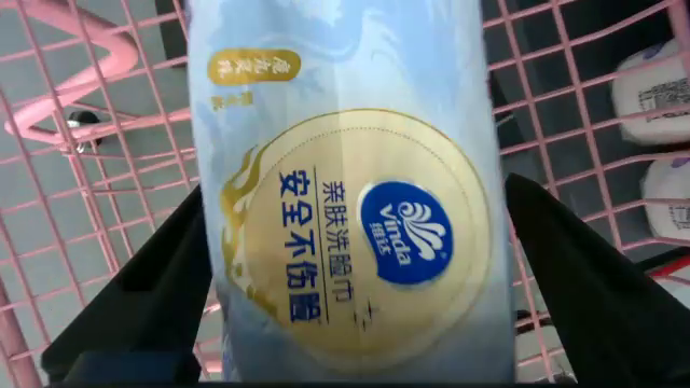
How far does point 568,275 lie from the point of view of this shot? Maybe 8.8 centimetres.
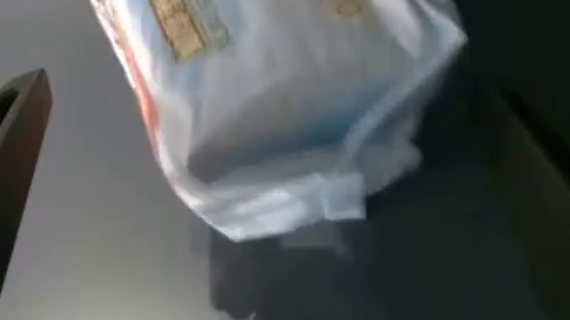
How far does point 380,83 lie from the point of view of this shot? Maybe 11.6 centimetres.
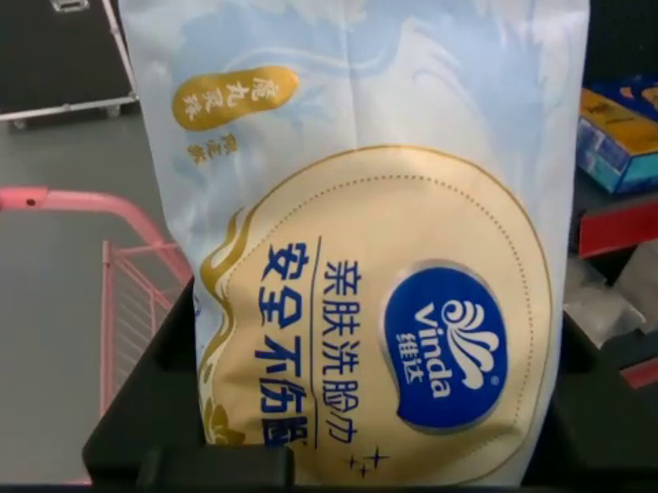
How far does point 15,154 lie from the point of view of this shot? Maybe 211.7 centimetres.
